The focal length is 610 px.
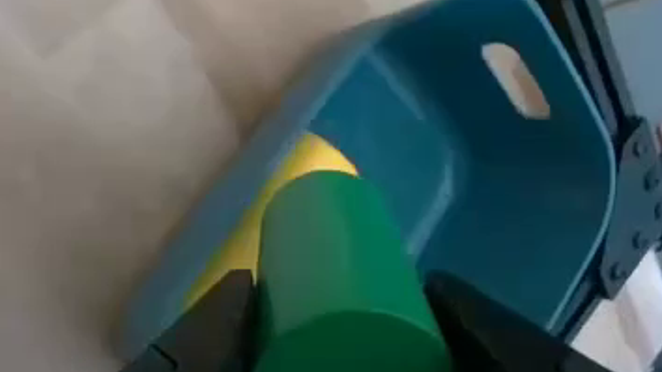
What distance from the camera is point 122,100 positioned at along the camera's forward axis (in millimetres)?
161

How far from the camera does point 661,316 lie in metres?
0.36

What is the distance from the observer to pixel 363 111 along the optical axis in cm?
20.7

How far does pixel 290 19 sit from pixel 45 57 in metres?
0.07

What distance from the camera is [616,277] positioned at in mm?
281

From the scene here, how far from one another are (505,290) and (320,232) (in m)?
0.12

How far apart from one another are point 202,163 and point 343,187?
6.5 cm

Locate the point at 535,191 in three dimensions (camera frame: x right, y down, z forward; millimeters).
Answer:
(71, 2, 218)

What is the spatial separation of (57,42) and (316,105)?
0.223 feet

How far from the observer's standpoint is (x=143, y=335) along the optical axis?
15.2 centimetres

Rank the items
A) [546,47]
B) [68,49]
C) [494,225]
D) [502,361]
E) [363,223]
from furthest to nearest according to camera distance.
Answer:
[494,225] → [546,47] → [68,49] → [363,223] → [502,361]

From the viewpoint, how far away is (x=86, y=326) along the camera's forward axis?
0.540 ft

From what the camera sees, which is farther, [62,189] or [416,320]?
[62,189]

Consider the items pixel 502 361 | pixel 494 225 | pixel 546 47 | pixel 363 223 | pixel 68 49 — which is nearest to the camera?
pixel 502 361

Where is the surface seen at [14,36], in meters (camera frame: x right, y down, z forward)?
(-0.078, -0.037, 0.143)

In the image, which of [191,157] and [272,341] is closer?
[272,341]

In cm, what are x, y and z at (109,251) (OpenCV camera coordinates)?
(-6.2, 1.8, 16.5)

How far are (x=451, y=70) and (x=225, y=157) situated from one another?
0.08m

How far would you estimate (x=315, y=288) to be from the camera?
89 mm

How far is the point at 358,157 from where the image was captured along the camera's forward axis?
0.21 metres

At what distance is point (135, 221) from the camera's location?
0.553 ft

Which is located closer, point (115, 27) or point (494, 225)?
point (115, 27)
